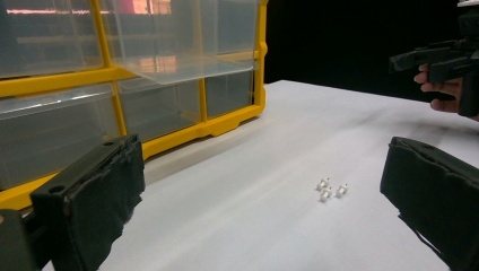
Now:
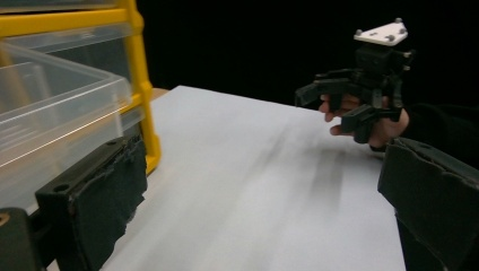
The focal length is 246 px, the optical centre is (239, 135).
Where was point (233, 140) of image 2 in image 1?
[327, 110]
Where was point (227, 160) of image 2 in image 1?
[319, 120]
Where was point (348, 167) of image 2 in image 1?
[450, 137]
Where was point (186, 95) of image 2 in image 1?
[289, 84]
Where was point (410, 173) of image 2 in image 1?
on the gripper
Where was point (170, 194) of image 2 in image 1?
[268, 130]
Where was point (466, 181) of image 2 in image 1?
on the gripper
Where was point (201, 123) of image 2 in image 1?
[299, 99]
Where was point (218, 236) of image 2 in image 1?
[305, 154]
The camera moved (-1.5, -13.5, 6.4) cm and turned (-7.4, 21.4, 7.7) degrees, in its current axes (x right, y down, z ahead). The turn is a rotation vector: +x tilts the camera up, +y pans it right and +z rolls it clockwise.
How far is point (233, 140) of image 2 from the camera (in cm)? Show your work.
In image 1: (327, 110)
Lens distortion: small
Without the rotation = (327, 110) rotated by (7.4, -21.4, -7.7) degrees = (227, 74)
Parallax in y = 74 - 140 = -66 px
Pixels from centre = 74 - 135 = -61 px
Depth = (focal length * move down - pixels from centre * move ahead) / parallax = (246 * (-13.5) - (-61) * 6.4) / (-66) = (-3321 - (-390.4)) / (-66) = -2930.6 / (-66) = 44.4 cm
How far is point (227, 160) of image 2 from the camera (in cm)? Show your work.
In image 1: (319, 120)
Lens distortion: small
Without the rotation = (319, 120) rotated by (7.4, -21.4, -7.7) degrees = (220, 85)
Parallax in y = 85 - 160 = -75 px
Pixels from centre = 85 - 135 = -50 px
Depth = (focal length * move down - pixels from centre * move ahead) / parallax = (246 * (-13.5) - (-50) * 6.4) / (-75) = (-3321 - (-320)) / (-75) = -3001 / (-75) = 40.0 cm
